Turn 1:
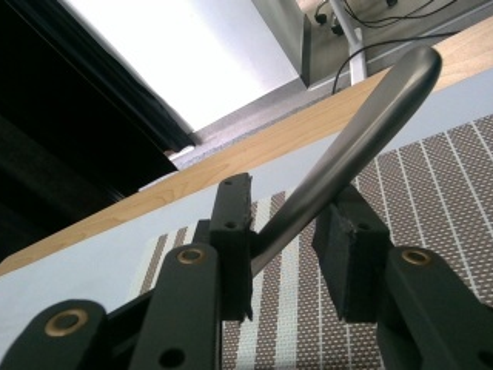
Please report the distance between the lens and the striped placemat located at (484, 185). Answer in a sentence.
The camera's distance to the striped placemat located at (484, 185) comes out to 14.6 centimetres.
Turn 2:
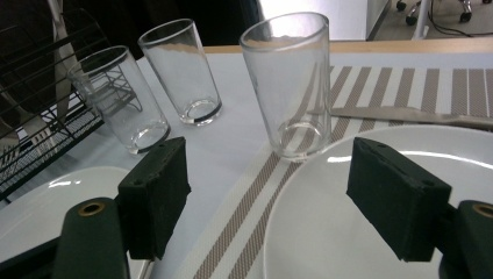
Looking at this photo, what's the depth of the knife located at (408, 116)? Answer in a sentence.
The camera sees the knife located at (408, 116) at a depth of 23.2 centimetres.
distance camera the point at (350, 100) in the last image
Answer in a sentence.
The distance between the lens and the point at (350, 100) in the last image is 27.3 centimetres.
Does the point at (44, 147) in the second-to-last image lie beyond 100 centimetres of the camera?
Yes.
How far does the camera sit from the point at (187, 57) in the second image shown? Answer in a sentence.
The point at (187, 57) in the second image shown has a depth from the camera of 25.9 centimetres.
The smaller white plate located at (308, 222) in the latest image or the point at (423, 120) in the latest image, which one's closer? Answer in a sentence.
When the point at (423, 120) in the latest image and the smaller white plate located at (308, 222) in the latest image are compared by distance to the camera, the closer is the smaller white plate located at (308, 222) in the latest image.
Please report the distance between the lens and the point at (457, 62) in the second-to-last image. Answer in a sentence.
Measured from the camera, the point at (457, 62) in the second-to-last image is 23.6 centimetres away.
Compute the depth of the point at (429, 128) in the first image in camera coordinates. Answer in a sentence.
The point at (429, 128) in the first image is at a depth of 18.6 centimetres.
